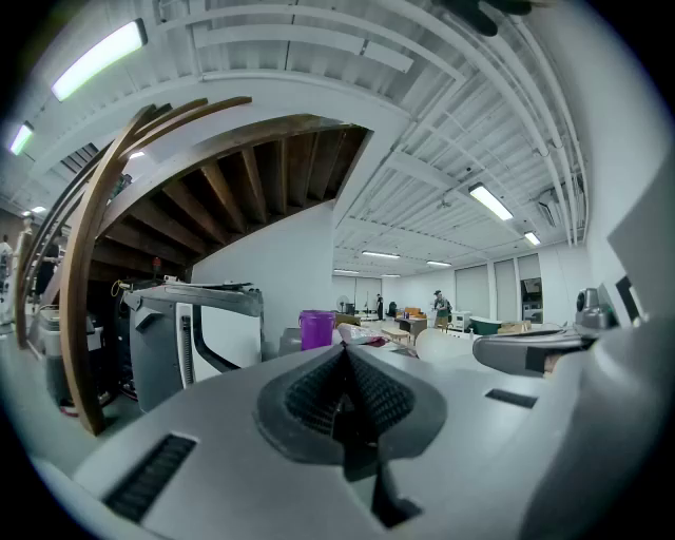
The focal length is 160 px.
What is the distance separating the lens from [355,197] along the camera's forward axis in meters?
1.985

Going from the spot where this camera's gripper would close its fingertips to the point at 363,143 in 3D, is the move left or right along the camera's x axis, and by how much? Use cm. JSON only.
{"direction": "right", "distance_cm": 20.2}

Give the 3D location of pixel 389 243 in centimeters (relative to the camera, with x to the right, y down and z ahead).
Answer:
(127.4, -65.5, 404.7)

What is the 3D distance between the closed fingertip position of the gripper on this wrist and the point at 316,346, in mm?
612

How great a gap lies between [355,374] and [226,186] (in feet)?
4.953

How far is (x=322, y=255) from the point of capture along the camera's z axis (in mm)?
2169

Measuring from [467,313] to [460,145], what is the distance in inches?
220.20

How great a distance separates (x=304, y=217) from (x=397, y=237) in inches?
96.23

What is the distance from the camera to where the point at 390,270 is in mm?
5676

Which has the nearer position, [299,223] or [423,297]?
[299,223]

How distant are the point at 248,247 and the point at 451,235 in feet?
13.931

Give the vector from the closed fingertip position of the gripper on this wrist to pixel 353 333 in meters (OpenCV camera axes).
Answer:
(0.055, 0.268, 0.633)

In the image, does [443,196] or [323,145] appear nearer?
[323,145]

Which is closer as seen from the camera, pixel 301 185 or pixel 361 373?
pixel 361 373

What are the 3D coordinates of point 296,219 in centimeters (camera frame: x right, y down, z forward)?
(-58.3, -64.0, 202.6)

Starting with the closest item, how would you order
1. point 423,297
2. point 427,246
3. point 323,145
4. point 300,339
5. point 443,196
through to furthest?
point 300,339 → point 323,145 → point 443,196 → point 427,246 → point 423,297

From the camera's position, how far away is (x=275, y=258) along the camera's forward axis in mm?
1904

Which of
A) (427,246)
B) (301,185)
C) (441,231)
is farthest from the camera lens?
(427,246)

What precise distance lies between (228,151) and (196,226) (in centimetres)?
88.6

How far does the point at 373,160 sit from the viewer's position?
1.362 metres

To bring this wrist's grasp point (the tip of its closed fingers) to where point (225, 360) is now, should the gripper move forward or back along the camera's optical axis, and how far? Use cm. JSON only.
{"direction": "forward", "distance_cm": 44.3}

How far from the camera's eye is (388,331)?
407.3cm

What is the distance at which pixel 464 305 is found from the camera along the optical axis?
4934 mm

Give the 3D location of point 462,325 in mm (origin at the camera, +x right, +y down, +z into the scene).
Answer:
(4272, 2021, 4648)

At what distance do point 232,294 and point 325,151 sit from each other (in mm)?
1413

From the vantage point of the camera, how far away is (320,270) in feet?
7.044

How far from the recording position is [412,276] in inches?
233.42
